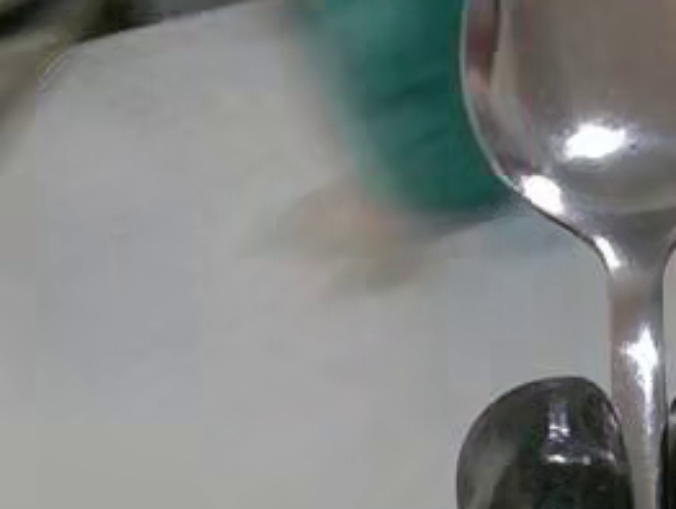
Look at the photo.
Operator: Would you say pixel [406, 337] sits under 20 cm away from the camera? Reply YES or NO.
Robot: NO
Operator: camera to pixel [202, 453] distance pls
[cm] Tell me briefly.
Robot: It's about 28.8 cm away.
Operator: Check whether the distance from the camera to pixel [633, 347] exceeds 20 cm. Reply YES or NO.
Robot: NO
